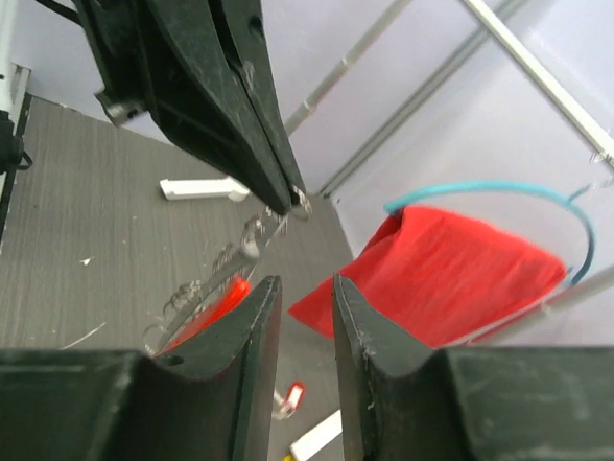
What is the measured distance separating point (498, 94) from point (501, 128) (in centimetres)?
7.5

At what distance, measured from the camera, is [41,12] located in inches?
25.97

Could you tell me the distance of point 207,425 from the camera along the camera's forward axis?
0.056 m

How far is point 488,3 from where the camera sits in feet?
2.739

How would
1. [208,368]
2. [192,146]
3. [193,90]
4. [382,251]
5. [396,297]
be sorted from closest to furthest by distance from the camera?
1. [208,368]
2. [193,90]
3. [192,146]
4. [382,251]
5. [396,297]

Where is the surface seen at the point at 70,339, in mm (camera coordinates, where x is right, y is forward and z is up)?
(-288, 498, -132)

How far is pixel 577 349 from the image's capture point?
0.034m

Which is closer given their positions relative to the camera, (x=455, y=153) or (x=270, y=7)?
(x=270, y=7)

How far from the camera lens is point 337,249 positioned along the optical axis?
0.999 metres

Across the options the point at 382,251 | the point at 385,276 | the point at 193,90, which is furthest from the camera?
the point at 385,276

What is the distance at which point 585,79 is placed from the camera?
717mm

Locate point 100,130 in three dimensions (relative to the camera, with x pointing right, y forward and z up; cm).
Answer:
(-37.4, 74.5, 18.2)

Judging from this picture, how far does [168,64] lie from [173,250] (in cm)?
54.7

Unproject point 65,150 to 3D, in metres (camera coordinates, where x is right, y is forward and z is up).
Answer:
(-0.393, 0.667, 0.131)

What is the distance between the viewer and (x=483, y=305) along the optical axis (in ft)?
1.985

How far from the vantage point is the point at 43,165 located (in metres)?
0.624

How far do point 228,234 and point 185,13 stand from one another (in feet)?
2.141

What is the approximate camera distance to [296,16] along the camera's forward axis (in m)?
0.766

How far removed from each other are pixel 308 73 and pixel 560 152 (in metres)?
0.510

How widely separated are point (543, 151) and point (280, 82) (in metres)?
0.534

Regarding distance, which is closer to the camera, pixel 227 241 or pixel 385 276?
pixel 385 276

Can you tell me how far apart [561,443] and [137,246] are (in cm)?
67.5

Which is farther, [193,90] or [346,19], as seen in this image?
[346,19]
